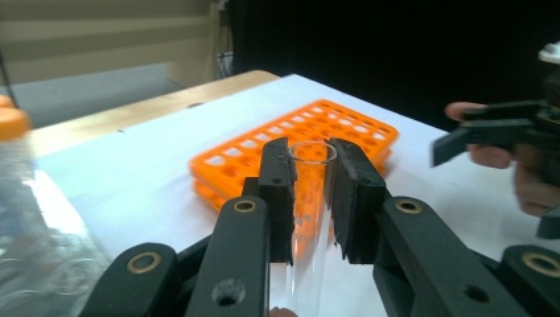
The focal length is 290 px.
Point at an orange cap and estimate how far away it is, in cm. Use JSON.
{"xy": [15, 120], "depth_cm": 14.5}
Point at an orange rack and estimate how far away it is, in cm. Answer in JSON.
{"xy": [324, 119], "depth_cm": 36.9}
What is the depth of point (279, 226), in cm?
8.5
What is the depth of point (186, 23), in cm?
162.3
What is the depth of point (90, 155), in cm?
32.5
